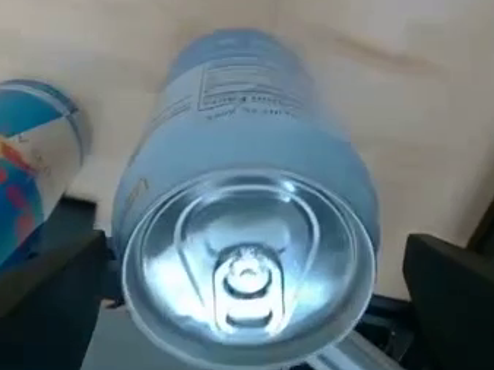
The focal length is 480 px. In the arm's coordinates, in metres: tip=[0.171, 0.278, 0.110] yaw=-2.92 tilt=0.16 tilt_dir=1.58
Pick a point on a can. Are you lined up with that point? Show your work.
Can: pixel (247, 256)
Going straight down, the gripper lands at: (258, 244)
Gap right in the image ≈ -0.003 m
Gap up in the image ≈ 0.001 m
Image right, in the arm's axes = (cos(yaw), sin(yaw)) = (cos(-2.92), sin(-2.92)) = (-0.976, -0.220)
Image up, in the arm's axes = (-sin(yaw), cos(yaw)) = (0.220, -0.976)
Move = gap right * image right + gap up * image up = -0.003 * (-0.976, -0.220) + 0.001 * (0.220, -0.976) = (0.003, 0.000) m
Goal = tip + move = (0.171, 0.278) + (0.003, 0.000) = (0.174, 0.278) m
Length of the move = sqrt(0.003^2 + 0.000^2) = 0.003 m
Lined up (within 0.02 m)? 0.003 < 0.02, so yes
